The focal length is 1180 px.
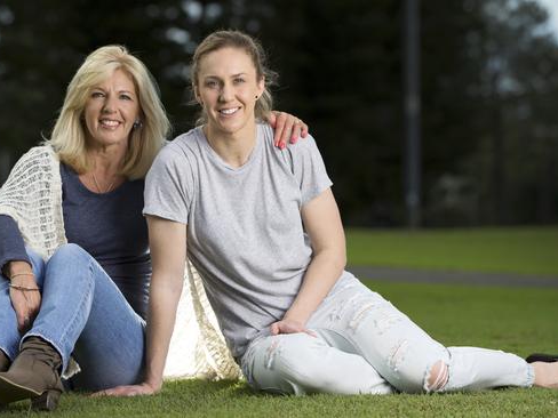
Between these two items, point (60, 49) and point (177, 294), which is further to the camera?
point (60, 49)

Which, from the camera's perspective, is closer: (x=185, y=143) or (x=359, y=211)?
(x=185, y=143)

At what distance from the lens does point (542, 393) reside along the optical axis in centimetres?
462

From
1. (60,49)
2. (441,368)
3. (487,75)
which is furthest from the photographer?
(487,75)

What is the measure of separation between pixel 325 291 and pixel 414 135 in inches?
1058

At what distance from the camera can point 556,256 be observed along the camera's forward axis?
63.3ft

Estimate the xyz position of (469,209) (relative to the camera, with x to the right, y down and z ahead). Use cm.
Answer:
(771, 2, 4818)

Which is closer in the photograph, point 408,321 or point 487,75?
point 408,321

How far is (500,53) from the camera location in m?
52.2

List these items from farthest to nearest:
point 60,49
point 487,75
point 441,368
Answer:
point 487,75, point 60,49, point 441,368

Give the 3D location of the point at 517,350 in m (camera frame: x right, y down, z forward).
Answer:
(1.41, 0.84, 7.07)

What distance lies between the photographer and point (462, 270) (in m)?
16.1

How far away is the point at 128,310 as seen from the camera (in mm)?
4694

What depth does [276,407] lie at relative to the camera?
14.2ft

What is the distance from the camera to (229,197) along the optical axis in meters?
4.56

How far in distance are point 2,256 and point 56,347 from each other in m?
0.49

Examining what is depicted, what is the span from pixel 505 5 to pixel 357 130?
1450 cm

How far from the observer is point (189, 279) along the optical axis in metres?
5.00

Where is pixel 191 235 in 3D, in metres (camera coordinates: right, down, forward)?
(-0.34, 0.10, 4.57)

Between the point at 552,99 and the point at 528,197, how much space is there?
857 cm

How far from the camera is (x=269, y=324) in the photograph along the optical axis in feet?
15.2

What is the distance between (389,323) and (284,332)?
0.40 meters

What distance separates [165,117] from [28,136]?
36.1 m
